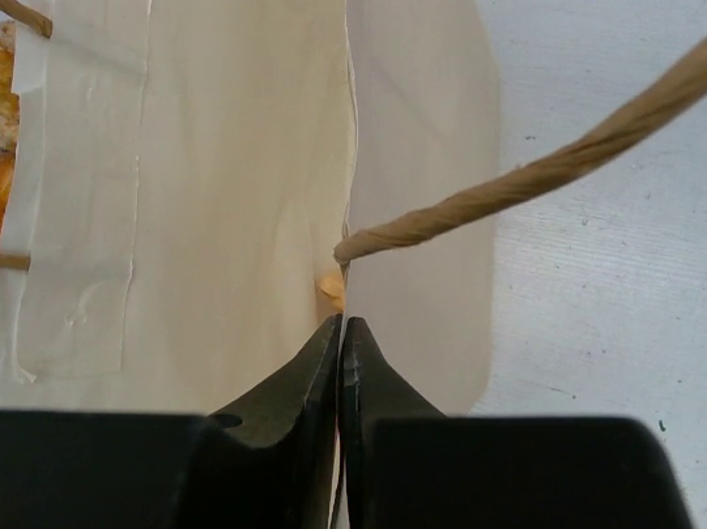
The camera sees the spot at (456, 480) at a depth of 3.1 centimeters.
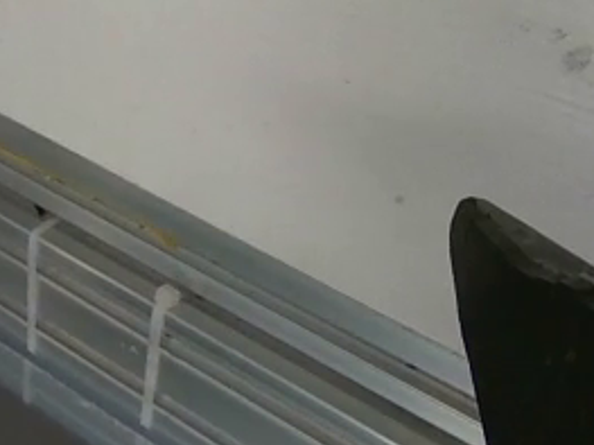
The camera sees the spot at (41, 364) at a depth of 39.8 centimeters.
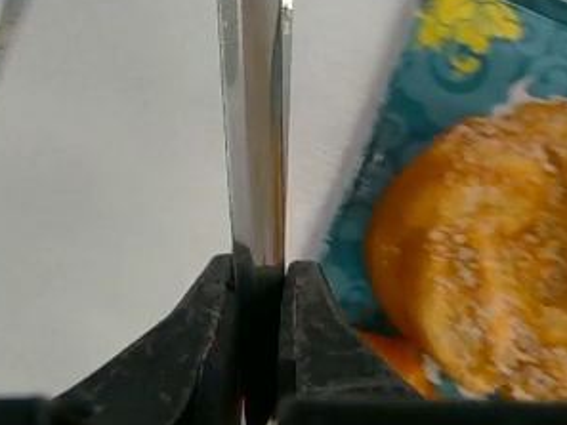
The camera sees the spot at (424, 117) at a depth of 34.2 centimeters.
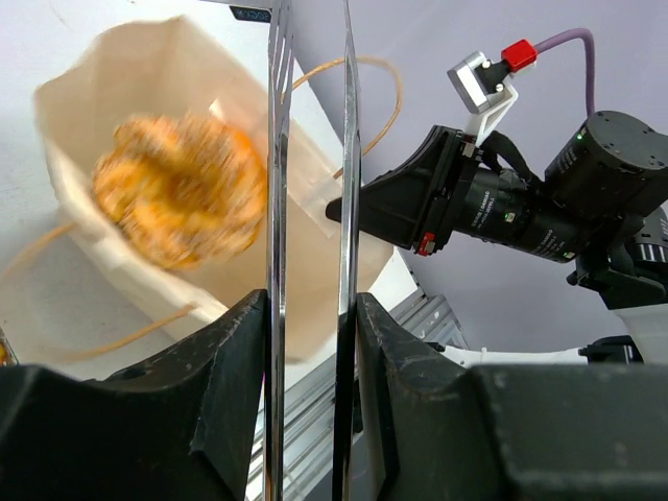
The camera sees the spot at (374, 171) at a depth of 92.6 centimeters.
